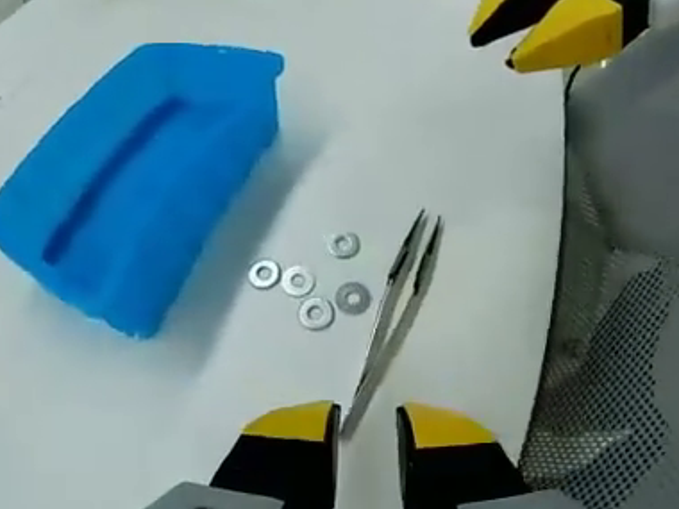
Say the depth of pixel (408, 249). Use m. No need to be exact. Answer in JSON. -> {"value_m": 0.19}
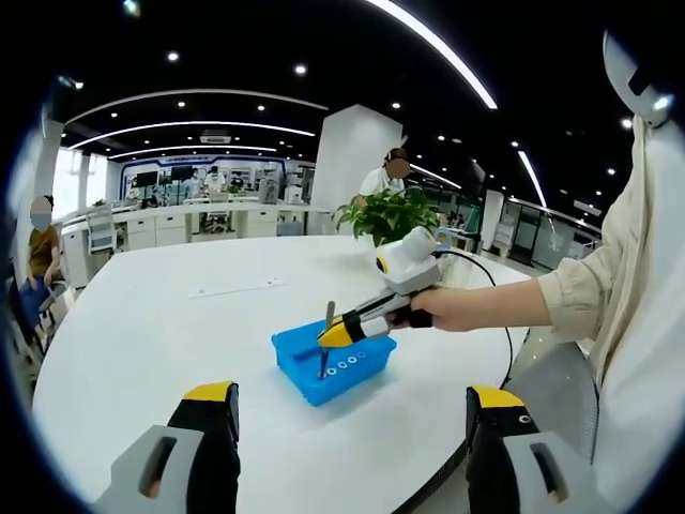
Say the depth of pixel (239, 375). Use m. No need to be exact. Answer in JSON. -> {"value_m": 0.29}
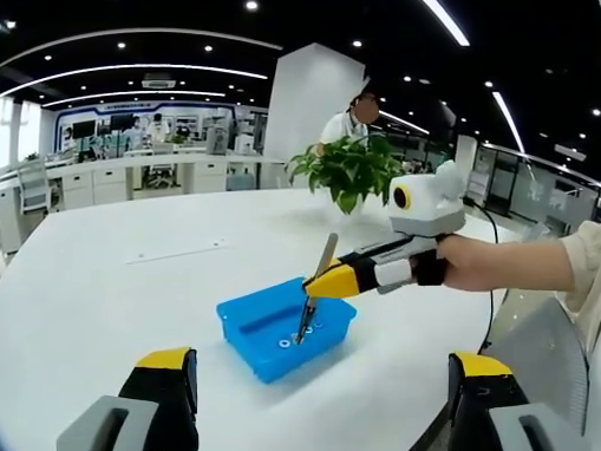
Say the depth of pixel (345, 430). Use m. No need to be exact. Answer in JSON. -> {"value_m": 0.20}
